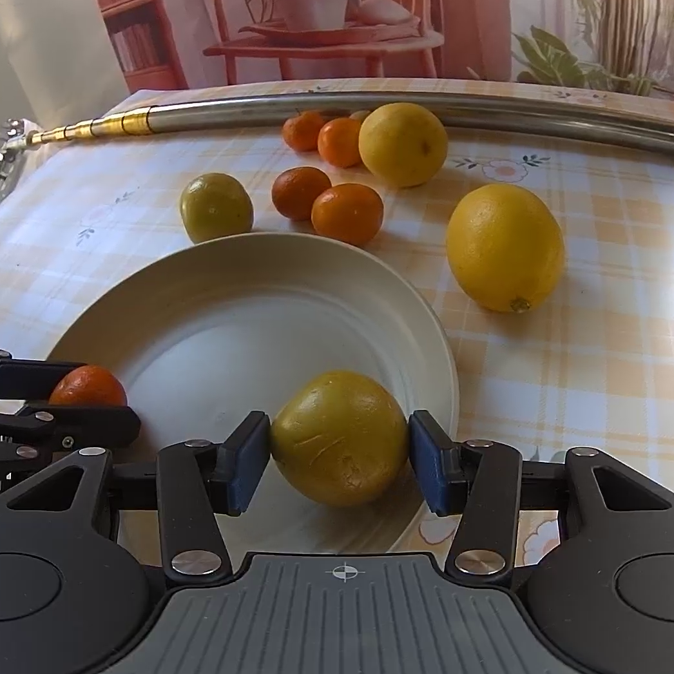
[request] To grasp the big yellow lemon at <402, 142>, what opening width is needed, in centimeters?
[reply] 5.5 centimeters wide.
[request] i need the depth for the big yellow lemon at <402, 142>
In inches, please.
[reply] Close to 10.6 inches.
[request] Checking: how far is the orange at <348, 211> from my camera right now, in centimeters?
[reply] I'd say 25.3 centimeters.
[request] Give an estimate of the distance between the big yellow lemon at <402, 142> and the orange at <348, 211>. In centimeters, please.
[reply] approx 5.9 centimeters
